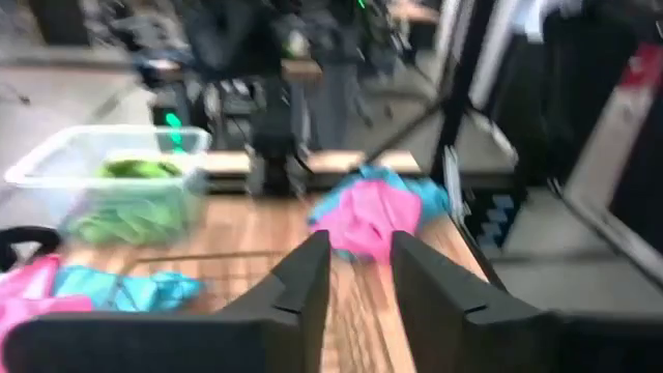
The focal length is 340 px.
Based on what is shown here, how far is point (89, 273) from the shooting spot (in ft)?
1.682

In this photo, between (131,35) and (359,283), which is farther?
(359,283)

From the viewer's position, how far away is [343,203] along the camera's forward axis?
2.137 ft

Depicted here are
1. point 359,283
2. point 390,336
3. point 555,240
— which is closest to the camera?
point 390,336

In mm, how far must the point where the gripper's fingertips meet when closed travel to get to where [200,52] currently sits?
237

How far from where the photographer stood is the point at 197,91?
6.481 ft

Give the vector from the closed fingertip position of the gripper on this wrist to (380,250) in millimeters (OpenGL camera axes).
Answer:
(69, -84, -457)

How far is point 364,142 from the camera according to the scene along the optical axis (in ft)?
9.662

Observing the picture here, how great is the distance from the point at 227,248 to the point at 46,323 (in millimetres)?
592

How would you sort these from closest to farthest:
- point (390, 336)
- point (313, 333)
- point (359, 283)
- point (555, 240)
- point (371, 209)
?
point (313, 333) < point (390, 336) < point (359, 283) < point (371, 209) < point (555, 240)

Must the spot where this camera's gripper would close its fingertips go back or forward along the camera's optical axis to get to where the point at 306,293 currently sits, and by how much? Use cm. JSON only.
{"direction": "back", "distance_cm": 4.5}

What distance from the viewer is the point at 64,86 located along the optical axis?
3.647 metres

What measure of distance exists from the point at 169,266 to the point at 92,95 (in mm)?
3858

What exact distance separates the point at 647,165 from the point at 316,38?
7.445 feet

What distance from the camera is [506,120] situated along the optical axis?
3017 millimetres

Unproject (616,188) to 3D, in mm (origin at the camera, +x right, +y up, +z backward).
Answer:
(1706, 7, -1997)

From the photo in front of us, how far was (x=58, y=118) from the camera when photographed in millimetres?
3001

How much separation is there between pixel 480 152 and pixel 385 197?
2692 millimetres

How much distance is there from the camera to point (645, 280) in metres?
1.823

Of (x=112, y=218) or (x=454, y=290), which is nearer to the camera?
(x=454, y=290)

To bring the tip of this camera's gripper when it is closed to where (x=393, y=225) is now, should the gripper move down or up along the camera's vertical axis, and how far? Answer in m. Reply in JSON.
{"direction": "down", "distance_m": 0.045}

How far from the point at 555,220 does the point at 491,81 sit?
1593 mm

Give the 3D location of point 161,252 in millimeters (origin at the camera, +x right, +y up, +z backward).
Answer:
(-299, -109, -578)

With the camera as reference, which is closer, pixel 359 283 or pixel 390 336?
pixel 390 336

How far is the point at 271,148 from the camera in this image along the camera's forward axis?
675 mm

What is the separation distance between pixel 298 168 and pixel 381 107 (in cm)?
311.1

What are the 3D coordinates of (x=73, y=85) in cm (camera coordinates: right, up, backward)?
(-289.9, 115.5, -369.1)
